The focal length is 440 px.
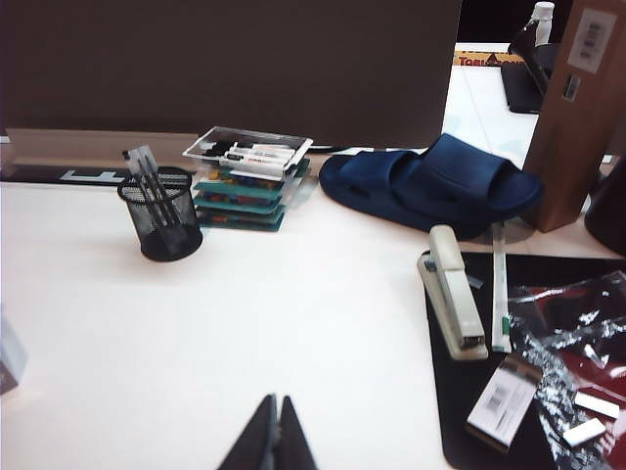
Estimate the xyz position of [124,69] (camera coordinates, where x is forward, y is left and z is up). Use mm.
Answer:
(755, 327, 278)

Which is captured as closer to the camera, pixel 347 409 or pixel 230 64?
pixel 347 409

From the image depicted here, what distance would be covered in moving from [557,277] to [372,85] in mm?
400

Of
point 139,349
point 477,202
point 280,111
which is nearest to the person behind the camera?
point 139,349

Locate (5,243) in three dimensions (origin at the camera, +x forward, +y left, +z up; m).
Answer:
(0.638, 0.448, -0.014)

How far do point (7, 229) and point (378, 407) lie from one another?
59.9 cm

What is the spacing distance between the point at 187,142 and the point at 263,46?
0.713 ft

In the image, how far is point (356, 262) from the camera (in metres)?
0.585

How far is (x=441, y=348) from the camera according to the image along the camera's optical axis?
1.542ft

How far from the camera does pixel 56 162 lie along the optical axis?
32.72 inches

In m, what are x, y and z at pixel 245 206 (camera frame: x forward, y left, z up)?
(0.647, 0.107, 0.040)

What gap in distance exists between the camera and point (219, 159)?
67.3 centimetres

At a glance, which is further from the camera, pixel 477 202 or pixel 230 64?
pixel 230 64

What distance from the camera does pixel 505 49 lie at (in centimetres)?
122.6

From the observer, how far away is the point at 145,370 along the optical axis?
46.0 cm

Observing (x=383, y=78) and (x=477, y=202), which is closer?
(x=477, y=202)

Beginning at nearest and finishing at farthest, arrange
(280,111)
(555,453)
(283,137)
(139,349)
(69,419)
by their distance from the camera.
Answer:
(555,453) → (69,419) → (139,349) → (283,137) → (280,111)

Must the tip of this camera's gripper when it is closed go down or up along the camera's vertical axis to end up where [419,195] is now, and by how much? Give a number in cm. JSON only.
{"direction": "up", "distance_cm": 8.9}

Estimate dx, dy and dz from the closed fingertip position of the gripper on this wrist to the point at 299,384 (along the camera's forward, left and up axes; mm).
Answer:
(347, 10, -112)

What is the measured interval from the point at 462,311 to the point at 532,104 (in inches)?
26.61

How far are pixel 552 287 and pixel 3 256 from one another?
71.7 centimetres

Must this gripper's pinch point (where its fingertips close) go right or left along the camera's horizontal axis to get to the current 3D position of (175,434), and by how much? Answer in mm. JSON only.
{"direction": "left", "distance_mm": 121}

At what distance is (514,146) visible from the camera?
824mm

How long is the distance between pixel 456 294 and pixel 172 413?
30.5cm

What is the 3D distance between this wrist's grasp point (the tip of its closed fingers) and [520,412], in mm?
369

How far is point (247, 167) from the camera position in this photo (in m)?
0.661

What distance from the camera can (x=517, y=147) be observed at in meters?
0.820
